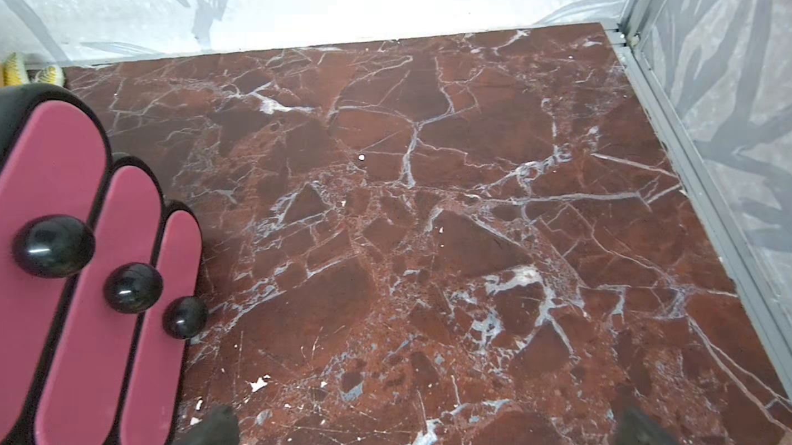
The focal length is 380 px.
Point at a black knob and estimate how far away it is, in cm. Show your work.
Pixel: (54, 243)
Endpoints: (53, 215), (53, 277)
Size in pixels = 277 - 215 = 62 px
Real size ~ 2.9 cm
Depth = focal length * real size / size in pixels = 380 * 2.9 / 62 = 17.8 cm
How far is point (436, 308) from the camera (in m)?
0.324
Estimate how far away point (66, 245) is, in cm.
18.6
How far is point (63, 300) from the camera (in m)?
0.207
